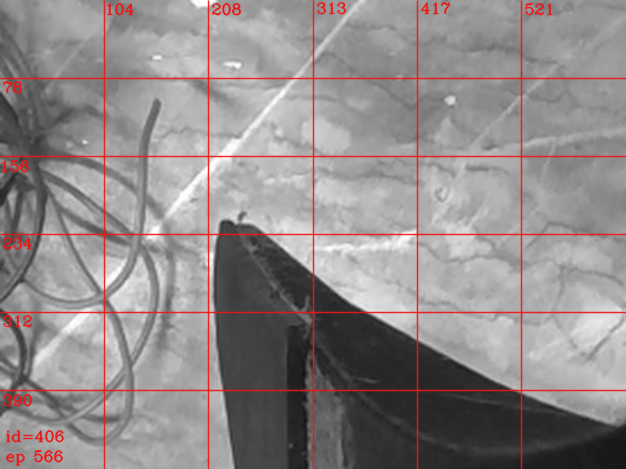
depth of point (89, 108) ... 221 mm
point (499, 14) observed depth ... 194 mm
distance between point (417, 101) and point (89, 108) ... 73 mm
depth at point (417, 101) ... 201 mm
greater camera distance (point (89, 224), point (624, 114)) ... Point (89, 224)
